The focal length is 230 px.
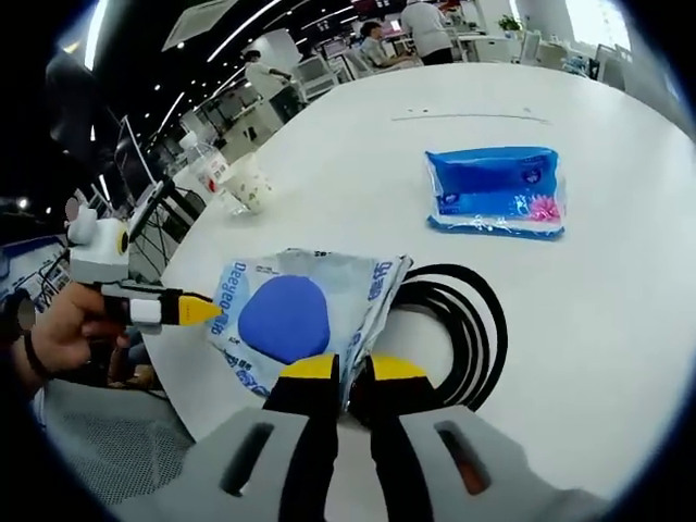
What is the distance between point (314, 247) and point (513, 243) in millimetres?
187

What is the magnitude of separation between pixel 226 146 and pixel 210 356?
5.466 metres

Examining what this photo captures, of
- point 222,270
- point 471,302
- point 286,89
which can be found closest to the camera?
point 471,302

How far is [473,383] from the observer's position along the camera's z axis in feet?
0.361

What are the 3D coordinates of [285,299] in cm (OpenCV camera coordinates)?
(-5.3, 3.4, 17.8)

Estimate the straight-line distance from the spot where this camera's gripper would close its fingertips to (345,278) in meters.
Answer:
0.062

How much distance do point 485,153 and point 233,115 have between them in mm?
5764

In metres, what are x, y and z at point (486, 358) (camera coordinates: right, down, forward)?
(0.083, 0.062, 0.114)

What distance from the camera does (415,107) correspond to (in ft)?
1.205

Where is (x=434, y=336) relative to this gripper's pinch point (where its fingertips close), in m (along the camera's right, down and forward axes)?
(0.043, -0.003, 0.011)

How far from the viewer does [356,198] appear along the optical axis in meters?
0.258

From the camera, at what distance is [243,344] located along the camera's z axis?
18.1 cm

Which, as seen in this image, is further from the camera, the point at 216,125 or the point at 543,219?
the point at 216,125

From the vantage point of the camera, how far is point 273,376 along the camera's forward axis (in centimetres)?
15.3

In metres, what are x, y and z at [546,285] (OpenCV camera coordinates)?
(0.139, 0.020, 0.120)

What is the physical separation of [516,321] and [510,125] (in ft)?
0.954

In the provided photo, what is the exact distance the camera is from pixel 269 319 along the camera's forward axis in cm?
17.3

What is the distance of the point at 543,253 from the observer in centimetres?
13.3

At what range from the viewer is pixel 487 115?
0.889 feet

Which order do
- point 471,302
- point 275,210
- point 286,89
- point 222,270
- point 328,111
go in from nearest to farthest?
point 471,302, point 222,270, point 275,210, point 328,111, point 286,89

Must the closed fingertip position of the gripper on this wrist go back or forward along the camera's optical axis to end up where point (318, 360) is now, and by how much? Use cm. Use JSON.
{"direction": "back", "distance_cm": 2.4}

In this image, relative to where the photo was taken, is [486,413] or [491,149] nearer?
[486,413]

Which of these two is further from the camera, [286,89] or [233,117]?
[233,117]

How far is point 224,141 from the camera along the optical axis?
424.1 cm

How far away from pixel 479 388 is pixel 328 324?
10.9cm

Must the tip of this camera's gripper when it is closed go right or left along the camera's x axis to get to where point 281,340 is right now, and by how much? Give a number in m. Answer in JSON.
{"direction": "left", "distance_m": 0.064}

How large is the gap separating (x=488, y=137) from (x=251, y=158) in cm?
32.8
